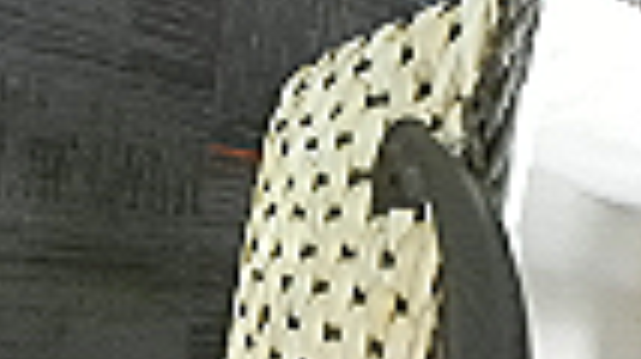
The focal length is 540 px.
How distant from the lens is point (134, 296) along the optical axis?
27.98 inches

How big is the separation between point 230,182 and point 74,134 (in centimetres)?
22.1

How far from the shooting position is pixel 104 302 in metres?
0.688

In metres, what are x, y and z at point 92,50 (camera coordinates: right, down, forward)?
(-0.286, -0.161, 0.700)

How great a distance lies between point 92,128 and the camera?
0.693m

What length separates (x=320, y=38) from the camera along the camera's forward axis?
91.9 centimetres

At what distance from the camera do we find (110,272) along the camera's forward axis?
695 millimetres

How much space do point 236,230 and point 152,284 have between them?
0.145m

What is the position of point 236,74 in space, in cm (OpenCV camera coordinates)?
(-12.5, -15.5, 82.4)

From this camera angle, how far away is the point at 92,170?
691mm

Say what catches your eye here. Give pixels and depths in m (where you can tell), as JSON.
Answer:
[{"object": "dark loop handle", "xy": [458, 296]}, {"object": "basket", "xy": [350, 308]}, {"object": "floor", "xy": [32, 158], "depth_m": 0.650}]

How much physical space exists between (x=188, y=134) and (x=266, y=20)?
227mm

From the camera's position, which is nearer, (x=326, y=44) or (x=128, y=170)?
(x=128, y=170)

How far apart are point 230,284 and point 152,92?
0.954 ft

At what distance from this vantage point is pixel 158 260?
73.3 cm

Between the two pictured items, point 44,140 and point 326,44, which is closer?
point 44,140

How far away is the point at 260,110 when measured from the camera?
2.774ft
